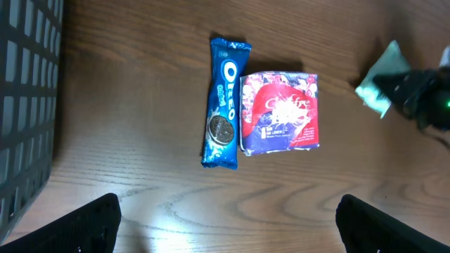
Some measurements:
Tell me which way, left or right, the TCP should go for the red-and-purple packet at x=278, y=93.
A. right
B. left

A.

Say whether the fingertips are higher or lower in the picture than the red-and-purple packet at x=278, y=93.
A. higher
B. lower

B.

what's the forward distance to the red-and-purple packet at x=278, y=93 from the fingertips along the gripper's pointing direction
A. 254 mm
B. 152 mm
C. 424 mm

A.

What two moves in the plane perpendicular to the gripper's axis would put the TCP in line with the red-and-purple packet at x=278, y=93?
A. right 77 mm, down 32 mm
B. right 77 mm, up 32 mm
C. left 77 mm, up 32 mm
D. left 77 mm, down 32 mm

A.

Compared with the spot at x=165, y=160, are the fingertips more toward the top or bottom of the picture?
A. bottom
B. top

A.

